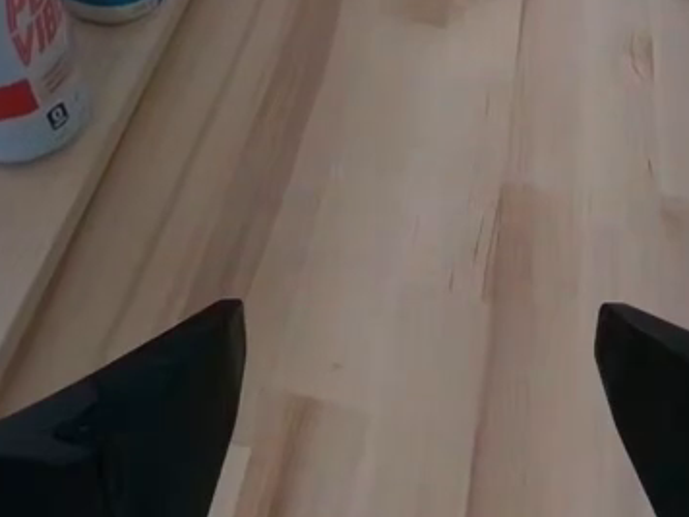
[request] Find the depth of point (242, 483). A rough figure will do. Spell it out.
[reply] Ten inches.
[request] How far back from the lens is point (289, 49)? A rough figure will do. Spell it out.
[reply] Fourteen inches.
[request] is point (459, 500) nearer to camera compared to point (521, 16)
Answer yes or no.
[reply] Yes.
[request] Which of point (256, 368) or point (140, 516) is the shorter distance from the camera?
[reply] Point (140, 516).
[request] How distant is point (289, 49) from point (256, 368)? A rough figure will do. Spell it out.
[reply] Seven inches.
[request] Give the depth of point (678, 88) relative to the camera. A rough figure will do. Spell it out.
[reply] Fifteen inches.
